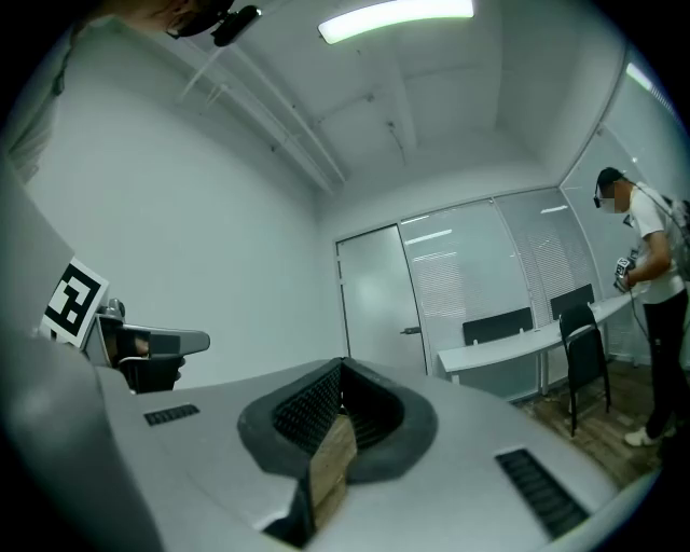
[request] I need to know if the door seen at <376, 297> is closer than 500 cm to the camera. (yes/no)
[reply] yes
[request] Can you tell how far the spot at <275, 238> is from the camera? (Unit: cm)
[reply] Approximately 163.7 cm.
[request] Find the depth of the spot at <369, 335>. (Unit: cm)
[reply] That's 190.6 cm.
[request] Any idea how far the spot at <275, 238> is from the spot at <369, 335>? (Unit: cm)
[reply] Estimated: 155.1 cm.
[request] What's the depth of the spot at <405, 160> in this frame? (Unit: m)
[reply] 2.099 m, roughly.
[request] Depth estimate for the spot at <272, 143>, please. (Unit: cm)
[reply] Approximately 180.2 cm.
